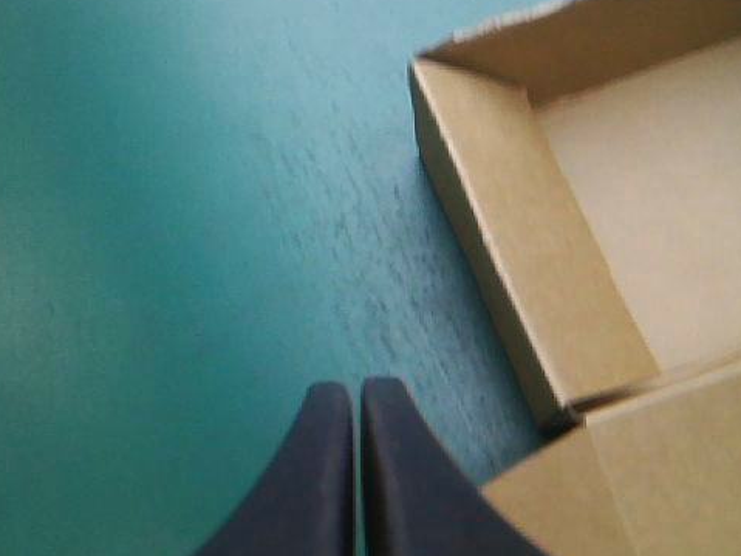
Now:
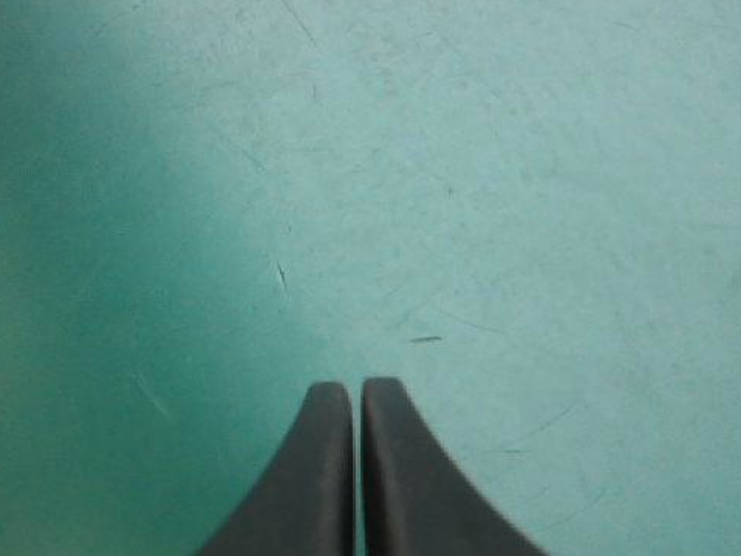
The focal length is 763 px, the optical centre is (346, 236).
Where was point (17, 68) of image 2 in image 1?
hidden
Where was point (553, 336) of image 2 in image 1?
out of view
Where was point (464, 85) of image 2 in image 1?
out of view
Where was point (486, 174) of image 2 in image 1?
out of view
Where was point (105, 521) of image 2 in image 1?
out of view
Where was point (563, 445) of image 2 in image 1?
out of view
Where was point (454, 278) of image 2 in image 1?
out of view
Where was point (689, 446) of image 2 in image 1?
out of view
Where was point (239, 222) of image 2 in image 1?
out of view
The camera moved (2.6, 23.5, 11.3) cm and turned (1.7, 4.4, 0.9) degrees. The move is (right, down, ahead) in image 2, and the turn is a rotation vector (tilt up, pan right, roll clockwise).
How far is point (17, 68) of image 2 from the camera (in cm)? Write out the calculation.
Match in image 1: hidden, so can't triangulate
Depth ≈ 28.2 cm
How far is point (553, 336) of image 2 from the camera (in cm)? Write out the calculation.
Match in image 1: out of view, so can't triangulate
Depth ≈ 23.6 cm
